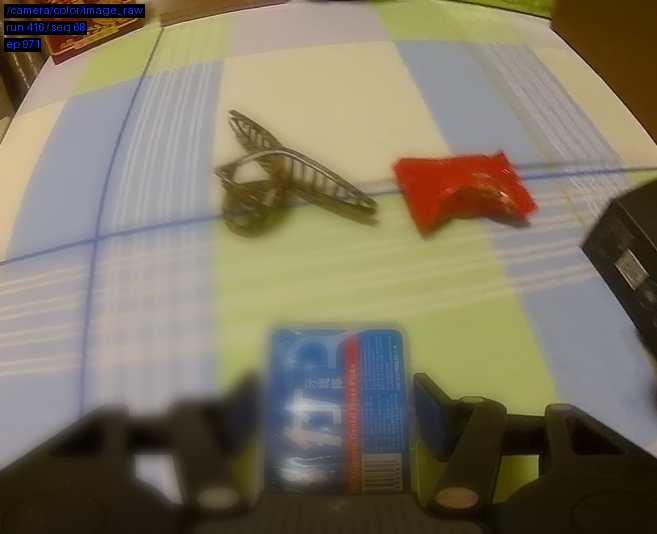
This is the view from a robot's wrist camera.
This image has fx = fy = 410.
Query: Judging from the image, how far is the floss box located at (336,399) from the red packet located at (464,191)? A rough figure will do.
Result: ~5 in.
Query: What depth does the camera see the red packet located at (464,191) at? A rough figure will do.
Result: ~8 in.
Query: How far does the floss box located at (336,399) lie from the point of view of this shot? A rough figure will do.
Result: ~5 in.
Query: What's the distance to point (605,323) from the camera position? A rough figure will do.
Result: ~7 in.
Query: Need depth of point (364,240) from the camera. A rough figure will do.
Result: ~8 in.
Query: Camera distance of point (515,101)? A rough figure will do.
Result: ~11 in.
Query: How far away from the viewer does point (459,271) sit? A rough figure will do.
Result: ~8 in.
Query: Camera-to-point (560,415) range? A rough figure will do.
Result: ~3 in.
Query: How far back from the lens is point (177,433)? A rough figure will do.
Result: ~3 in.
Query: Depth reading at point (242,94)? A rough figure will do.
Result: ~11 in.
